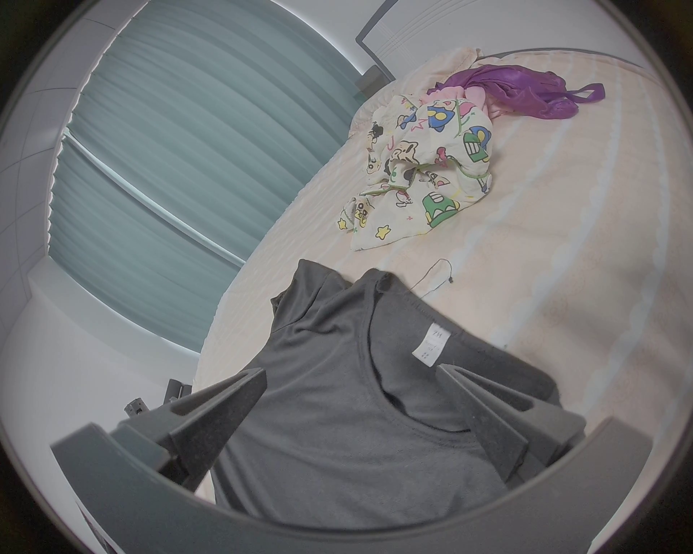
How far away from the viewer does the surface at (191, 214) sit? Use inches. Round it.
It's 46 inches away.
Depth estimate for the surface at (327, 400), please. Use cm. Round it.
Somewhere near 18 centimeters.
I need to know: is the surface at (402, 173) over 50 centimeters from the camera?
nope
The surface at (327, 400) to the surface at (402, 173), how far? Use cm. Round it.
29 centimeters
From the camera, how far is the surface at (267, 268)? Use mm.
Roughly 656 millimeters from the viewpoint.
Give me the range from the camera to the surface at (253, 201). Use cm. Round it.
The camera is 131 centimeters from the surface at (253, 201).
